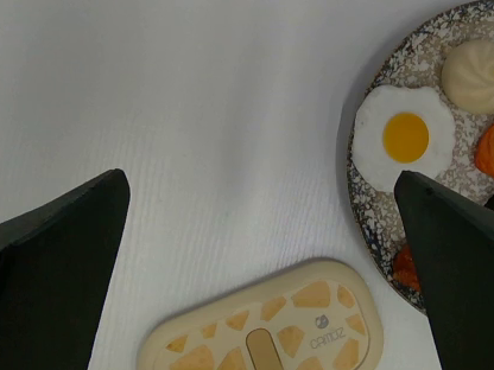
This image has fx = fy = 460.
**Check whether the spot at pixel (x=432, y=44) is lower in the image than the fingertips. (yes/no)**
No.

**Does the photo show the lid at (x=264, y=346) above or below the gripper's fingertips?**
Below.

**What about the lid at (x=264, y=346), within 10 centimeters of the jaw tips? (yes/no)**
No.

